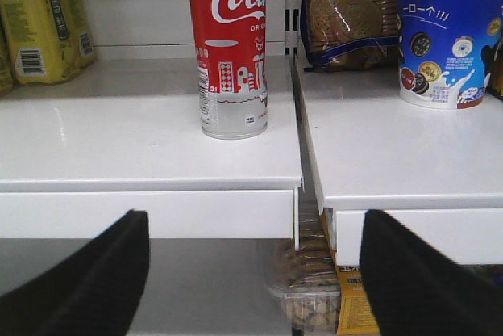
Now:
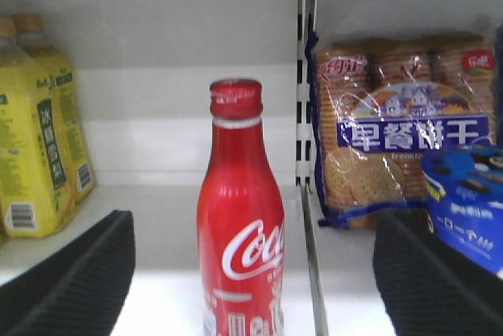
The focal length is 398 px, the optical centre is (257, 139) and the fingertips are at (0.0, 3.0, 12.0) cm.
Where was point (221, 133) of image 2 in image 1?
out of view
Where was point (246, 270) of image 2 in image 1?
[232, 15]
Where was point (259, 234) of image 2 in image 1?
out of view
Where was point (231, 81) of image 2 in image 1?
out of view
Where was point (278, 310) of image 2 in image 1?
[261, 69]
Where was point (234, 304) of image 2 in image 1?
[223, 51]
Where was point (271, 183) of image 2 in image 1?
out of view
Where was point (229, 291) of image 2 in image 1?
[218, 38]
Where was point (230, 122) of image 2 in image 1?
out of view
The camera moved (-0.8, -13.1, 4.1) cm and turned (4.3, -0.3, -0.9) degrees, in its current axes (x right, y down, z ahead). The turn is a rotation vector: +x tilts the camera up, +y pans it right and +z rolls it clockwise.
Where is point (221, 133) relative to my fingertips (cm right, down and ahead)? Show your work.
Same point in image 1: out of view, so can't triangulate
Depth by eye ≈ 20.7 cm
Right of the camera = (x - centre x) * depth / focal length = (221 - 257) * 20.7 / 398 = -1.9 cm
Down from the camera = (y - centre y) * depth / focal length = (133 - 139) * 20.7 / 398 = -0.3 cm
Offset = (right, down, depth) - fingertips = (-1.9, -0.3, 20.7) - (0.0, 3.0, 12.0) = (-1.9, -3.3, 8.7) cm
Is that point where the fingertips would close? no
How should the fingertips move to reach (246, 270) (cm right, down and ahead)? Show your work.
Same point in image 1: (232, 15)
Lens distortion: small
Corrected for the turn = (232, 15) rotated by (-4.3, 0.3, 0.9) degrees = (236, 47)
Parallax in y = 47 - 270 = -223 px
Pixels from centre = 47 - 139 = -92 px
Depth = (focal length * move down - pixels from centre * move ahead) / parallax = (398 * (-13.1) - (-92) * 4.1) / (-223) = (-5213.8 - (-377.2)) / (-223) = -4836.6 / (-223) = 21.7 cm
Right of the camera = (x - centre x) * depth / focal length = (246 - 257) * 21.7 / 398 = -0.6 cm
Down from the camera = (y - centre y) * depth / focal length = (270 - 139) * 21.7 / 398 = 7.1 cm
Offset = (right, down, depth) - fingertips = (-0.6, 7.1, 21.7) - (0.0, 3.0, 12.0) = (-0.6, 4.1, 9.7) cm
Is that point where the fingertips would close? no
